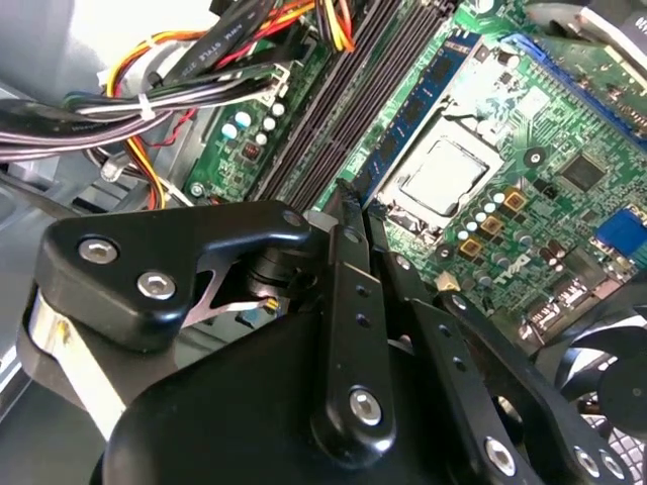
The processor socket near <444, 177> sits 21.8 cm from the camera.
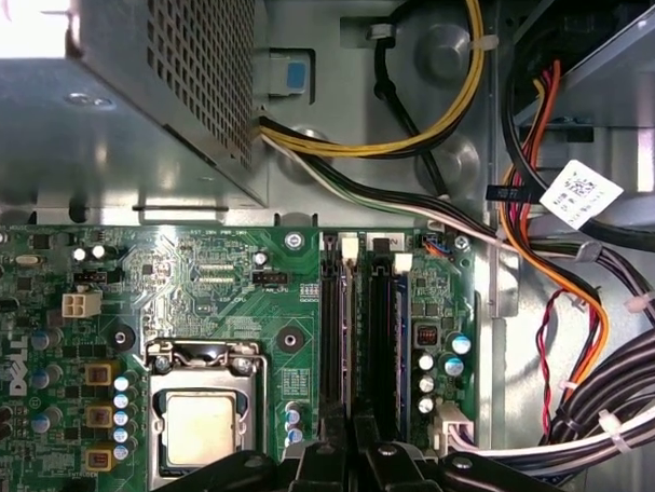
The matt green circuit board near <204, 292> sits 18.6 cm from the camera.
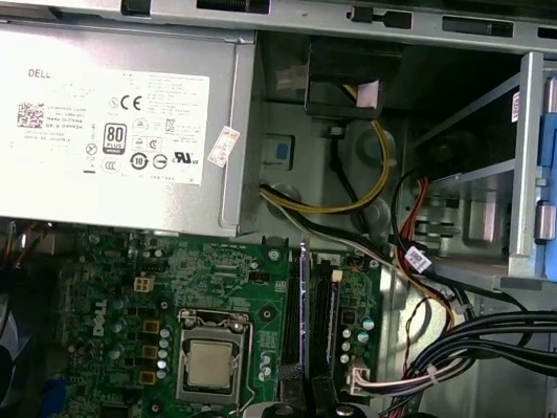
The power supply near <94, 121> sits 16.3 cm from the camera.
